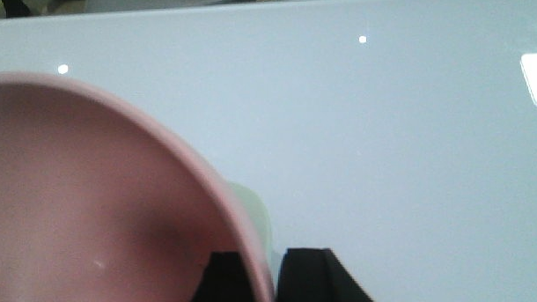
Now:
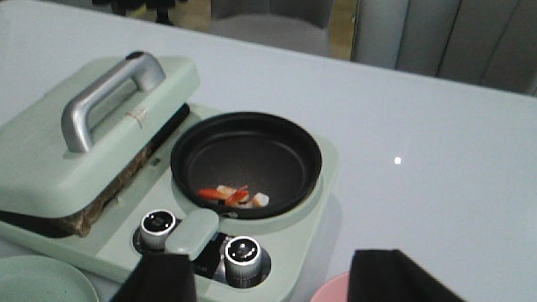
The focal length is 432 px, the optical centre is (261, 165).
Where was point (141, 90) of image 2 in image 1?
out of view
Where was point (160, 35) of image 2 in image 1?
out of view
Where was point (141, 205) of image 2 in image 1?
out of view
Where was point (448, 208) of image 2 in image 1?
[457, 232]
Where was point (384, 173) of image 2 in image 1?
[347, 190]
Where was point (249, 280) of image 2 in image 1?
out of view
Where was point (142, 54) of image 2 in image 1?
out of view
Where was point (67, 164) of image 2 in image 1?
out of view
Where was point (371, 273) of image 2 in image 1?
on the gripper
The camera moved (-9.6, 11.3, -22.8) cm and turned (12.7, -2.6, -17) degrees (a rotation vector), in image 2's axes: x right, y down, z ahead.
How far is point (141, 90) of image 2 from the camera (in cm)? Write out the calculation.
Match in image 1: out of view, so can't triangulate
Depth by eye ≈ 46.3 cm
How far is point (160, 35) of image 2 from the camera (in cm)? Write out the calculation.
Match in image 1: out of view, so can't triangulate
Depth by eye ≈ 86.1 cm
